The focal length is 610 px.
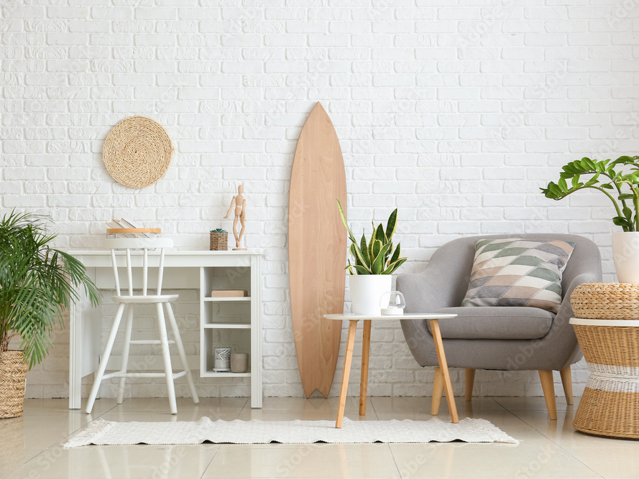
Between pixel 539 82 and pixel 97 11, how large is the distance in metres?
2.29

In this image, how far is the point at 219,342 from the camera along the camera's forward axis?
3089 mm

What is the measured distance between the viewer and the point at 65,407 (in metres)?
2.81

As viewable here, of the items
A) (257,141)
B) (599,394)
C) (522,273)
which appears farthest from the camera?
(257,141)

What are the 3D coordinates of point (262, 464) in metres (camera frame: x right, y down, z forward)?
(-0.17, 0.67, 1.83)

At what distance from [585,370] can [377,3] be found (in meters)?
2.12

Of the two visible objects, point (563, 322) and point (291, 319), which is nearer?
point (563, 322)

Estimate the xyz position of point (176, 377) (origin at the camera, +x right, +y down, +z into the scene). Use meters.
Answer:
(-0.63, 0.61, 2.71)

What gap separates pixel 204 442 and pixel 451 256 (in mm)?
1439

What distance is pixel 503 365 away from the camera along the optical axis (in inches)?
94.5

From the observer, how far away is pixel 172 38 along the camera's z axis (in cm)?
313

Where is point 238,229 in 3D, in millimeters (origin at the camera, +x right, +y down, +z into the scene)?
(-412, -51, 3107)

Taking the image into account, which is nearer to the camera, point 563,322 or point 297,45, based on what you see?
point 563,322

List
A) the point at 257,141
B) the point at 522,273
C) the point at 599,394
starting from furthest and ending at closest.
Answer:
the point at 257,141 > the point at 522,273 > the point at 599,394

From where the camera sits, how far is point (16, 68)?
10.3ft

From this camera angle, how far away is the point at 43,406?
9.32ft

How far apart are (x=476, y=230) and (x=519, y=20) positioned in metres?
1.10

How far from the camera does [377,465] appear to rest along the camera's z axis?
5.91ft

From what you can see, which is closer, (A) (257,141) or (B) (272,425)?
(B) (272,425)

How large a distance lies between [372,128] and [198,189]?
94cm

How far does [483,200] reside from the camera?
3.08 metres

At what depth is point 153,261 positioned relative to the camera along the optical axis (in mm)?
2826

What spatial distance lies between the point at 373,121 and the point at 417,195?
1.46ft
